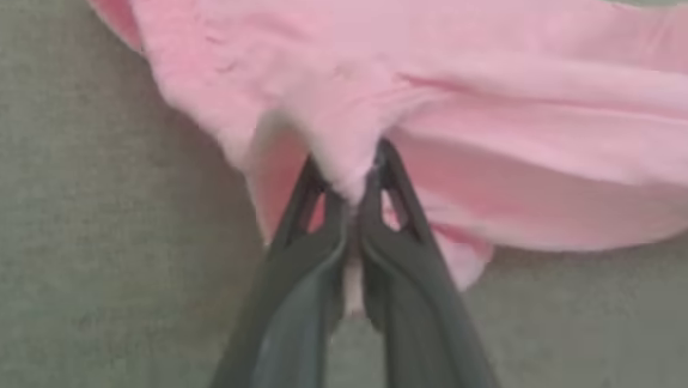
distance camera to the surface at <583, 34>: 0.272 m
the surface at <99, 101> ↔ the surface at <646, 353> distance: 0.205 m
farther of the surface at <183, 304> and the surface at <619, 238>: the surface at <619, 238>
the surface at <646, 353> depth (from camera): 0.211 m
